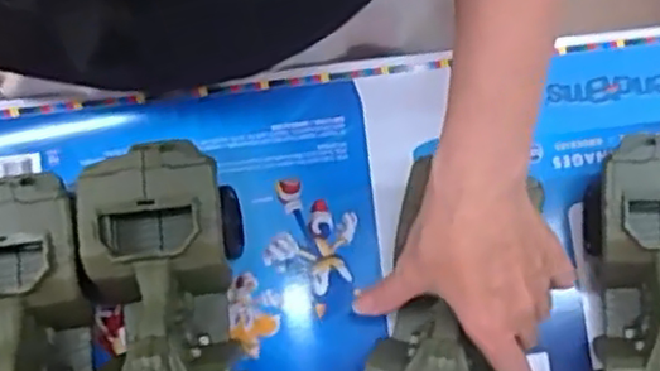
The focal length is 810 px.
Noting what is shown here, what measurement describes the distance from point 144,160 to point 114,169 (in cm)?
1.8

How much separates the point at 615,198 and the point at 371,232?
15.7 cm

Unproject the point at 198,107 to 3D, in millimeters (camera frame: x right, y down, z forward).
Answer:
(-84, -51, 549)

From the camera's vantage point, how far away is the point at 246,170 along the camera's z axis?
53.5 centimetres

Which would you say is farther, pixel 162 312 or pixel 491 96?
pixel 162 312

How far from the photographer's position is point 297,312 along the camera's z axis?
515 millimetres

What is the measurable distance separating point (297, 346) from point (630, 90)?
0.899 feet

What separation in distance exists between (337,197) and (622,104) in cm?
20.0

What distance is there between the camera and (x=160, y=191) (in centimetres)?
47.0

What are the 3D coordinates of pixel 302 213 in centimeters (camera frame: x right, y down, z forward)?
(-1.7, 1.8, 52.7)

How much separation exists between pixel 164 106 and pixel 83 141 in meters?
0.055

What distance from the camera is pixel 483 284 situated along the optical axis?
1.307 ft

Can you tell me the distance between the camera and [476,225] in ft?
1.265

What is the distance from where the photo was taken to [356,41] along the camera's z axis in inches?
20.47

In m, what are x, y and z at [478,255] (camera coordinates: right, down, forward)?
(0.074, 0.035, 0.394)

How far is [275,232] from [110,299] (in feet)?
0.344

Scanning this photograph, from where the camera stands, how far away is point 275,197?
1.738ft

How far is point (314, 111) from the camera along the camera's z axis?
0.543m

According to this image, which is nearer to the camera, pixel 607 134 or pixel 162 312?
pixel 162 312

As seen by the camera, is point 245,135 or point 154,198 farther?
point 245,135

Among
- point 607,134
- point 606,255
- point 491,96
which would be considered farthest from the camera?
point 607,134

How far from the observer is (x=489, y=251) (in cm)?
39.5

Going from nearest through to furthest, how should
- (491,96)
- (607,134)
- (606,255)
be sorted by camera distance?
(491,96) < (606,255) < (607,134)
